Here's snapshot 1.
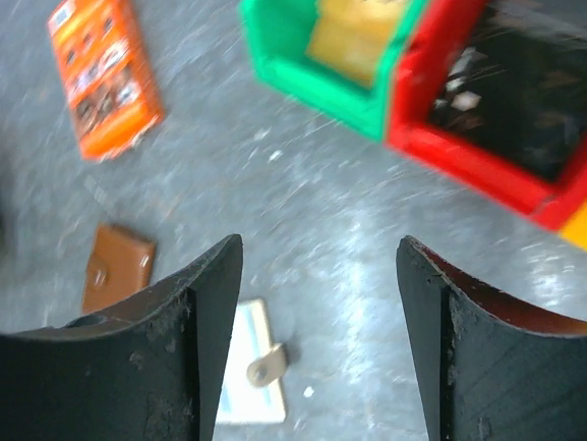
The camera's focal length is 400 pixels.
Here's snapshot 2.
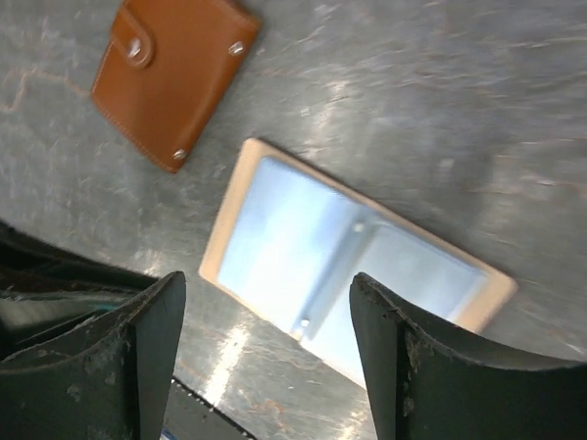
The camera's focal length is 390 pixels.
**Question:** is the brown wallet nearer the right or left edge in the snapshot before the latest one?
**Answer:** Left

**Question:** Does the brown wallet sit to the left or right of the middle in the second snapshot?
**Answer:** Left

